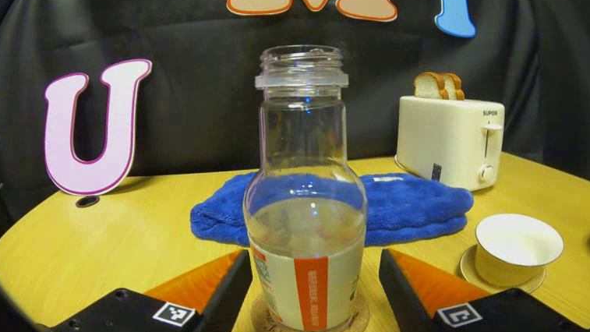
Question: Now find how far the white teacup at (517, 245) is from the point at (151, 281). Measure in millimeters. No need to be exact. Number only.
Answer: 333

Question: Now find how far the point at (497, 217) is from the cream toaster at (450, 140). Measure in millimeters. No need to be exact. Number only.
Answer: 171

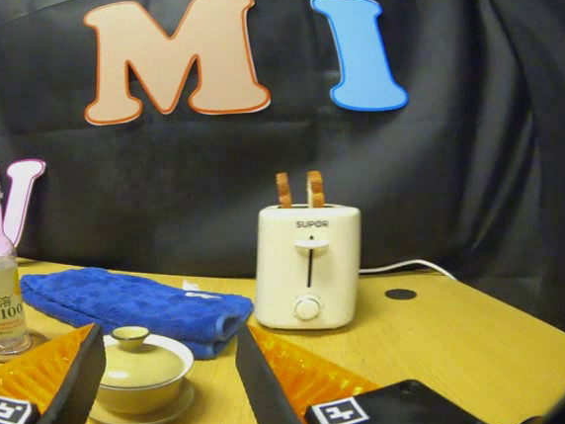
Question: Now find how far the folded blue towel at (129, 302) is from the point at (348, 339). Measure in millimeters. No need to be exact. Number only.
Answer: 296

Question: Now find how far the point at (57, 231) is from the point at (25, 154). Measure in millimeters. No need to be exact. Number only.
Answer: 242

